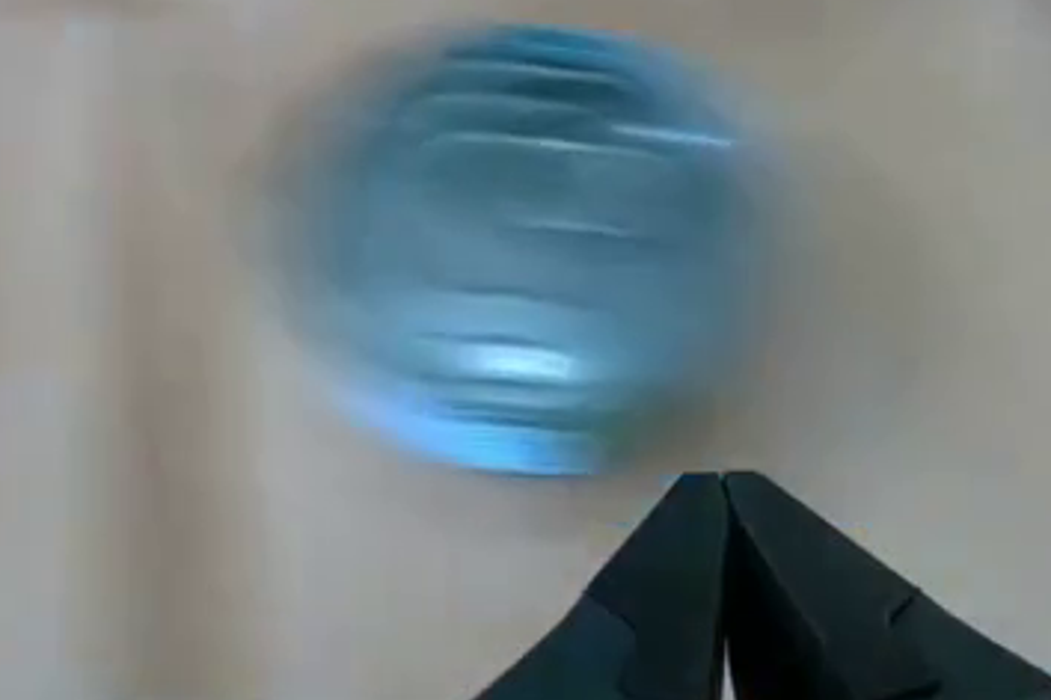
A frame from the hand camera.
* **the blue tin labelled albacore tuna seen at 521,223 depth (from camera):** 21.0 centimeters
* **the blue tin labelled albacore tuna seen at 521,223 grip opening:** 10.1 centimeters
